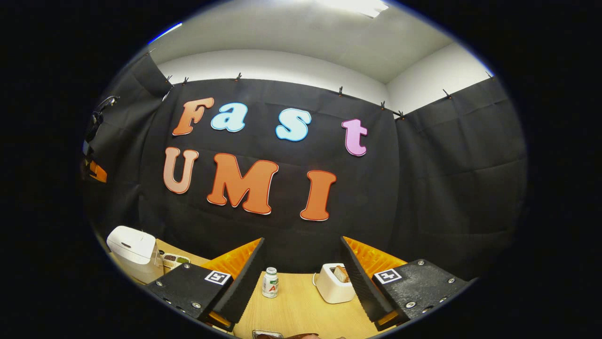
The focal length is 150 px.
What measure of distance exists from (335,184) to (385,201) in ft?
1.328

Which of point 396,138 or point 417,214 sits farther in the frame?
point 396,138

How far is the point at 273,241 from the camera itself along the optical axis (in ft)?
2.387

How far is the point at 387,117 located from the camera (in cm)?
111.4

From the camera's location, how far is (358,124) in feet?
3.231

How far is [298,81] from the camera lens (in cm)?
143.9

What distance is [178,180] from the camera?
0.685 m

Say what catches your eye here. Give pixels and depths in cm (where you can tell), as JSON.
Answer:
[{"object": "light wooden worktop", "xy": [301, 308]}, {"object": "cream toaster", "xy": [333, 287]}, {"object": "small white bottle", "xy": [269, 282], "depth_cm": 38.8}]

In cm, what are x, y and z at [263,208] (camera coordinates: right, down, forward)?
(-20.8, 21.7, 75.0)

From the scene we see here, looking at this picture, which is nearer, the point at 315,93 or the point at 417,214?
the point at 417,214

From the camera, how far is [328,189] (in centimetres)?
83.5

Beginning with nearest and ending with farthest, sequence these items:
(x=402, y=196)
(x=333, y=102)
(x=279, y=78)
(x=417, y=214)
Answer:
(x=417, y=214), (x=402, y=196), (x=333, y=102), (x=279, y=78)

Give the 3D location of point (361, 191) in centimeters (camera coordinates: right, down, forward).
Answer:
(36.5, 13.5, 88.3)

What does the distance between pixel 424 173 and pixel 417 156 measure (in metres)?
0.169

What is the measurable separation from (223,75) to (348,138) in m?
1.544

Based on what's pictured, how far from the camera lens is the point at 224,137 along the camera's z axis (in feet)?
2.549

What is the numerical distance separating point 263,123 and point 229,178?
16.32 inches

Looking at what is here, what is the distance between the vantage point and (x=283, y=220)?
0.760 m
